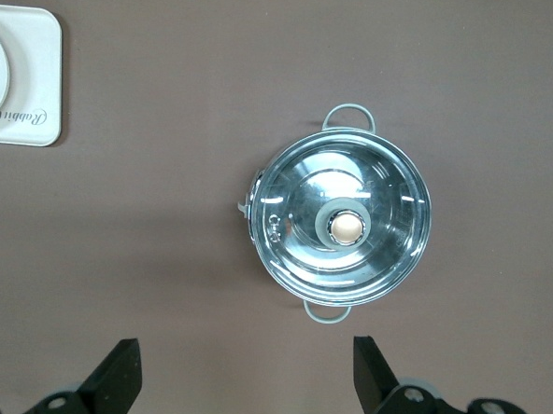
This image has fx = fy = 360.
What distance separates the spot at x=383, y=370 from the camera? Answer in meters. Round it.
0.12 m

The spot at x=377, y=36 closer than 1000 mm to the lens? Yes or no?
yes

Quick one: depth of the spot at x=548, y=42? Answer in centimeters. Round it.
58 cm

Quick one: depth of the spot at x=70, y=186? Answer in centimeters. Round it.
62 cm

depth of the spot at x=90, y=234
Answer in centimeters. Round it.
63 cm

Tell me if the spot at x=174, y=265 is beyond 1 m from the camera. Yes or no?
no

